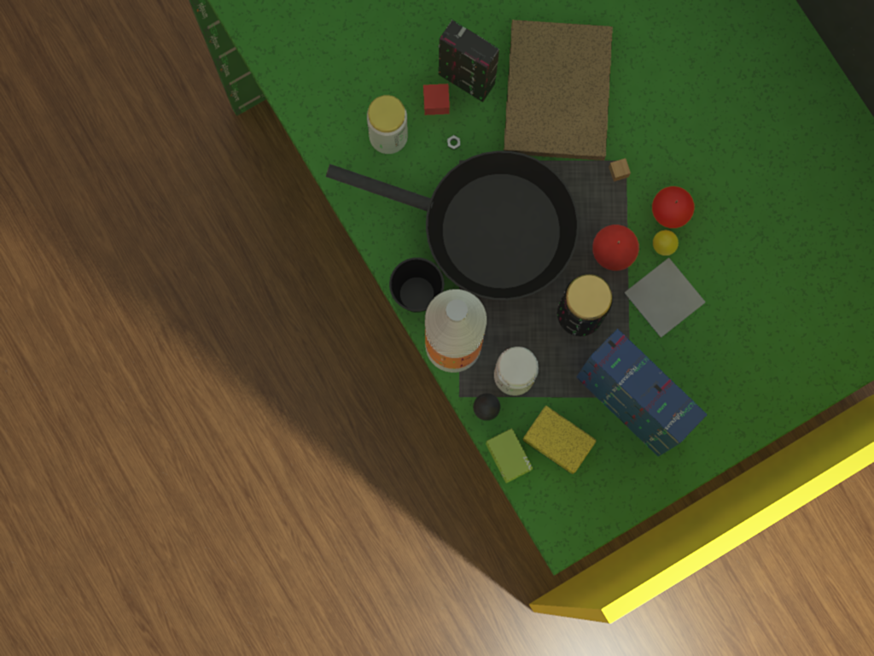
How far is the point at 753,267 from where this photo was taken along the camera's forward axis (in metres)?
2.567

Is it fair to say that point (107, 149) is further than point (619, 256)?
Yes

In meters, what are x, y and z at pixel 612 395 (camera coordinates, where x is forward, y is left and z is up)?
(2.417, -0.262, -0.101)

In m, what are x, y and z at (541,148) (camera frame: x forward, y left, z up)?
(2.572, -0.166, 0.286)

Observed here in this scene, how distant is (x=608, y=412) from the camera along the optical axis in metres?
2.528

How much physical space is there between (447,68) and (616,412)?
60.4 cm

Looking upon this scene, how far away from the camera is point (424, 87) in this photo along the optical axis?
2.577 metres

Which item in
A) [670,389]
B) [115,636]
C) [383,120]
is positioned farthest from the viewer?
[115,636]

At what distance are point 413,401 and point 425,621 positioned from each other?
46.5 centimetres

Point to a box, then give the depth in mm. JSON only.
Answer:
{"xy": [640, 394], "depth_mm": 2308}

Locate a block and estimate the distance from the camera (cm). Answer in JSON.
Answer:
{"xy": [436, 99], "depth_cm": 257.4}

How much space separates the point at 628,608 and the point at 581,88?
3.113ft

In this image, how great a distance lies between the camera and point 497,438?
2476 millimetres

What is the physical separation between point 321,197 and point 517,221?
41.57 inches

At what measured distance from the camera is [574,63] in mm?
2596

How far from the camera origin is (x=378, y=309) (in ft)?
11.514

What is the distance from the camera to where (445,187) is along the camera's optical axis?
8.377ft

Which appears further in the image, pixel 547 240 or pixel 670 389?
pixel 547 240

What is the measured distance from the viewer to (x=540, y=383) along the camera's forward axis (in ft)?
8.315
